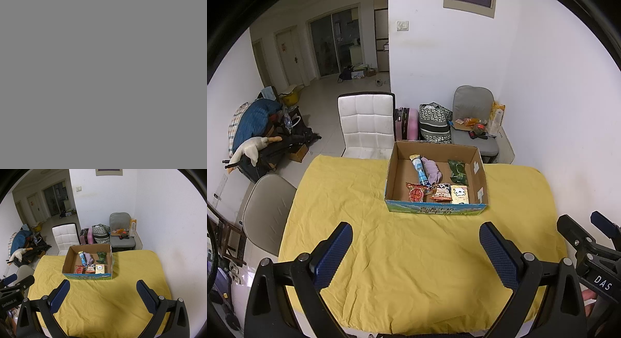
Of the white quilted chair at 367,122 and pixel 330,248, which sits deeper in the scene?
white quilted chair at 367,122

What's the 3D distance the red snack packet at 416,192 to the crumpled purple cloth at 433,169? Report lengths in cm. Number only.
11.7

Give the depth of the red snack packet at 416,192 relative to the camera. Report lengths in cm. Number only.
55.0

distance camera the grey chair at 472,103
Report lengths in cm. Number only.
118.8

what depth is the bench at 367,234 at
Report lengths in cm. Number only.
48.8

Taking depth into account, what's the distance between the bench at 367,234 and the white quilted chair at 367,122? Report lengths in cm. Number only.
74.3

